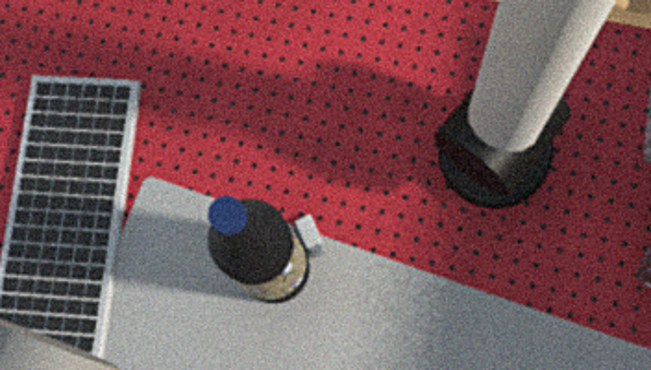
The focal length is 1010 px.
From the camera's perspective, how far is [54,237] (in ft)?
3.714

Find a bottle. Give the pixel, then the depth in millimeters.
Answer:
(257,248), 897 millimeters

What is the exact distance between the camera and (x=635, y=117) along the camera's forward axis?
112.4cm

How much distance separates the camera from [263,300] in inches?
42.95

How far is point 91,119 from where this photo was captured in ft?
3.807

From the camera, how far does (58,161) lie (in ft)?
3.790
